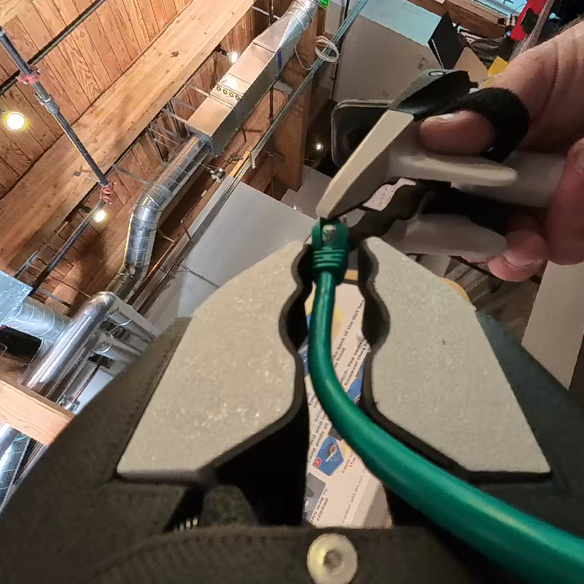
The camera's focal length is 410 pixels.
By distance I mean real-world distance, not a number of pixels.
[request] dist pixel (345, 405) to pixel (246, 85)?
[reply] Roughly 13.5 ft.
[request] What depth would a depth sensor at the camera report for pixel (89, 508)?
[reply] The camera is 0.2 ft from pixel (89, 508).
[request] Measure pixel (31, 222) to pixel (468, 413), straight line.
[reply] That's roughly 11.5 ft.
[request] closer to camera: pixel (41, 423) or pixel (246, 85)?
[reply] That would be pixel (41, 423).
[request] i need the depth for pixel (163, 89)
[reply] Around 11.2 ft.
